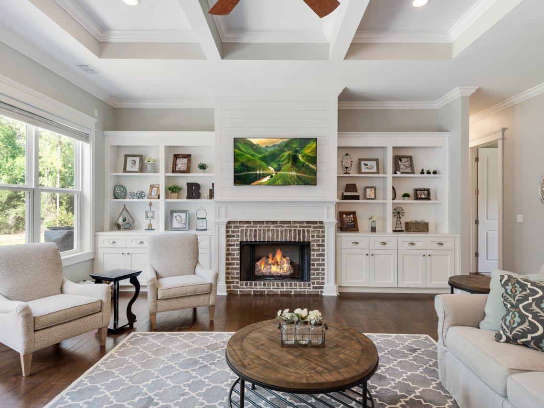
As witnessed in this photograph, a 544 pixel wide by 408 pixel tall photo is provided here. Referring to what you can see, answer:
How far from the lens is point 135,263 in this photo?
4.86m

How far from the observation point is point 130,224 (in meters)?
5.22

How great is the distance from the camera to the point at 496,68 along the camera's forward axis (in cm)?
380

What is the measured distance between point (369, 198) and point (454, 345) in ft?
10.6

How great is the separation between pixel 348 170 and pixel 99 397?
4.25 m

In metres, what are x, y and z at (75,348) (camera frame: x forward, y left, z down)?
(2.89, 1.71, 1.26)

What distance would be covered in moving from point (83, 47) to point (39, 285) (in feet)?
7.84

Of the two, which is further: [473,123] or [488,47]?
[473,123]

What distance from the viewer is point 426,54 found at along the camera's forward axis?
3.63m

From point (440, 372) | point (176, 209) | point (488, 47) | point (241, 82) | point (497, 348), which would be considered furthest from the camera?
point (176, 209)

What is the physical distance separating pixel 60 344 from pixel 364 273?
3.71 metres

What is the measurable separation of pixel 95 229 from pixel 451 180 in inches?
206

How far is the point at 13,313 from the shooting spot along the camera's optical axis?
243 cm

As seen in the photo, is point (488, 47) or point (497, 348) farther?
point (488, 47)

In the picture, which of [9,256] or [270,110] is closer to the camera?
[9,256]

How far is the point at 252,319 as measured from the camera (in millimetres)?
3653

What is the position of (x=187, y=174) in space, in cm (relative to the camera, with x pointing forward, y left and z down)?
(491, 125, -44)

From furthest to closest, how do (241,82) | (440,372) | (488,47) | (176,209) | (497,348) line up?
(176,209), (241,82), (488,47), (440,372), (497,348)

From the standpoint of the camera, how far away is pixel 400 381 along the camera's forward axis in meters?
2.34

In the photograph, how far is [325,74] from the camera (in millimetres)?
4086

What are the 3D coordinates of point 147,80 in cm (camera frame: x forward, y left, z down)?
(435, 163, -162)

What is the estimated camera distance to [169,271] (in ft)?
12.5

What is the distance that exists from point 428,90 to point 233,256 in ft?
11.9
